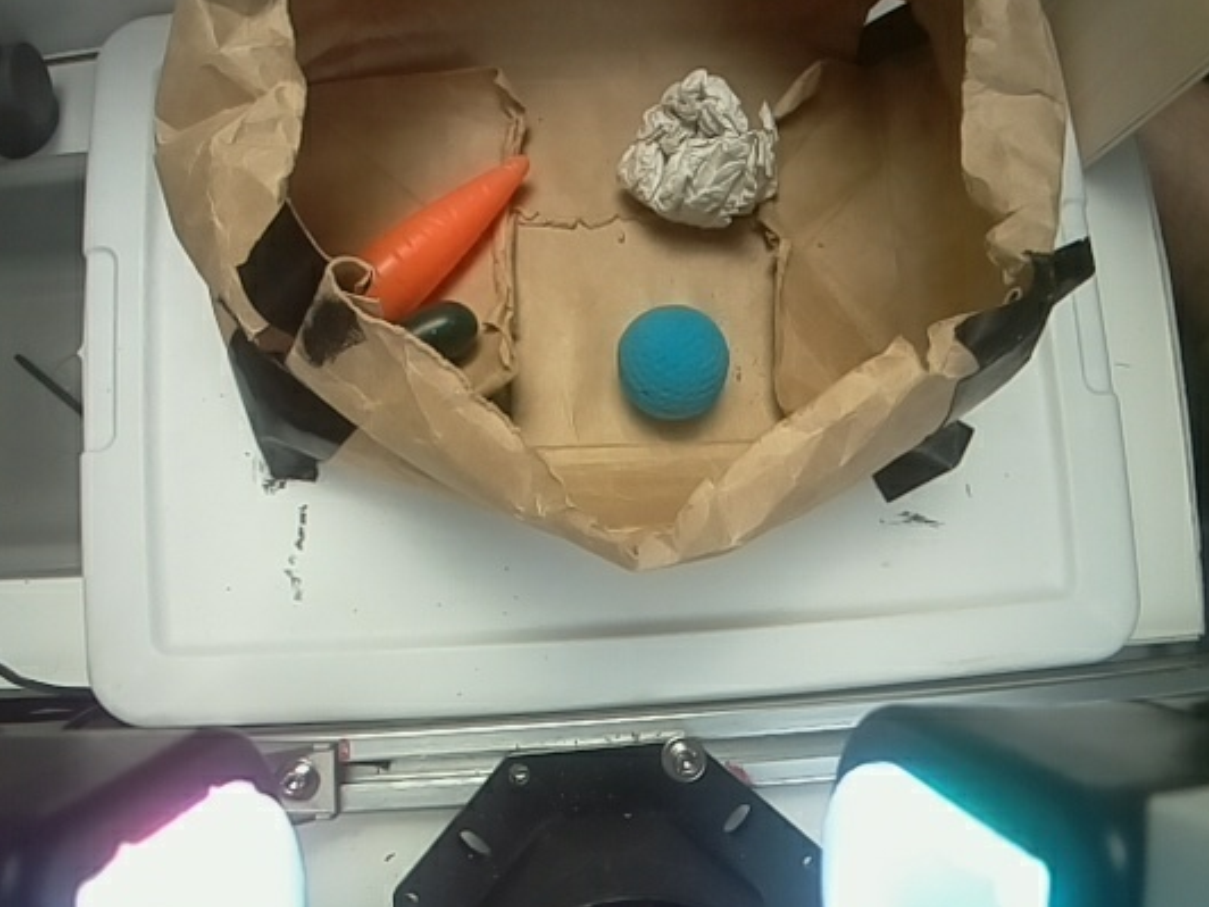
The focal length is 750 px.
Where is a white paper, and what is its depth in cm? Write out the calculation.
Position in the image: (701, 155)
Edges: (643, 117), (771, 196)
Size in pixels = sqrt((771 - 643)^2 + (196 - 117)^2) = 150 px
Actual size ≈ 5.5 cm
Distance from the camera = focal length * actual size / size in pixels = 750 * 5.5 / 150 = 27.5 cm
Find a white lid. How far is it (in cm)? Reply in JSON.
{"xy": [589, 605], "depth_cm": 28.2}
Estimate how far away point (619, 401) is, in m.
0.287
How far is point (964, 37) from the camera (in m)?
0.187
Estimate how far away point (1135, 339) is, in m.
0.288
